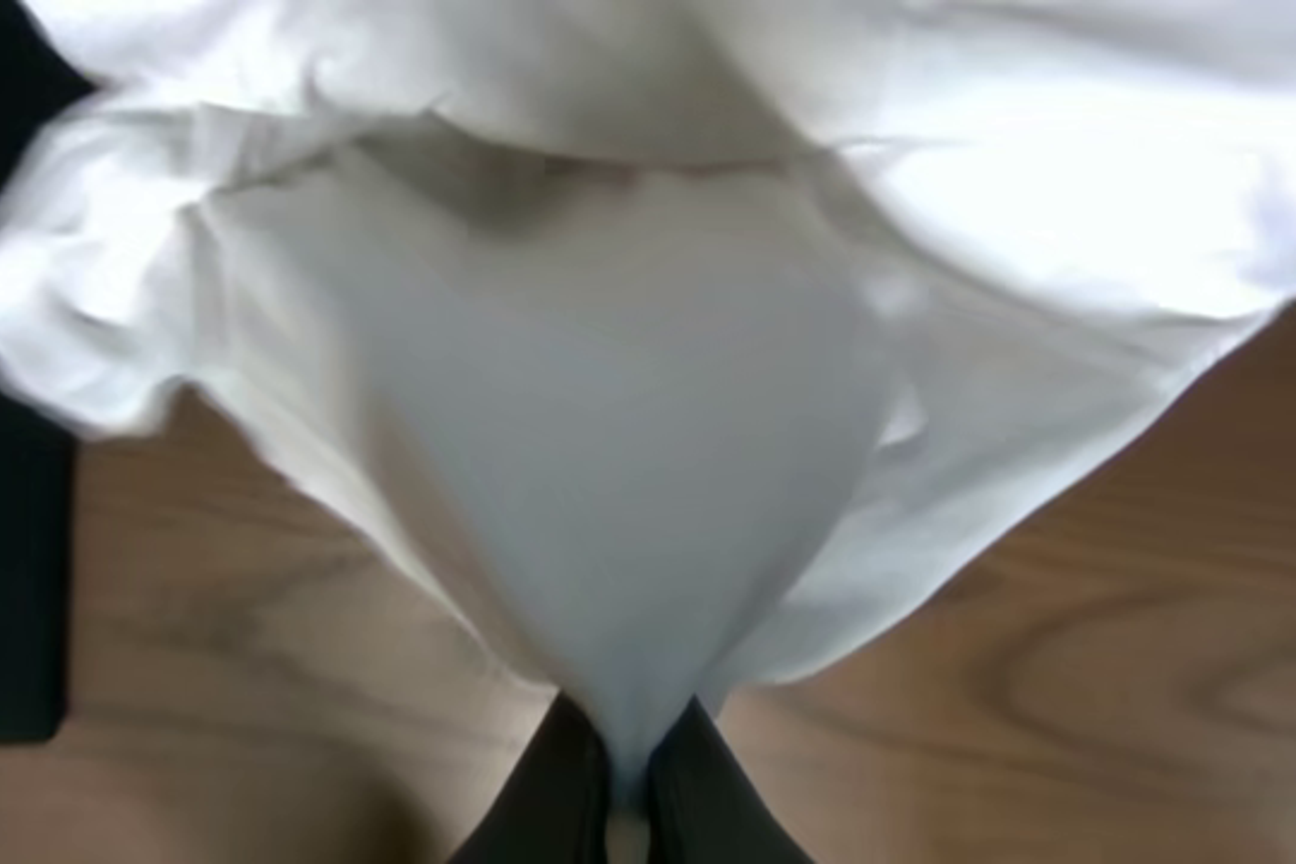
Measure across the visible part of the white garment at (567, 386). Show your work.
Real span ≈ 43.0 cm
Edges: (3, 386), (1186, 386)
Apparent span = 1186 − 3 = 1183 px
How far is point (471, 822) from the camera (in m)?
0.303
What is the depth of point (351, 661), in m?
0.291
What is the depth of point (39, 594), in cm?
27.2
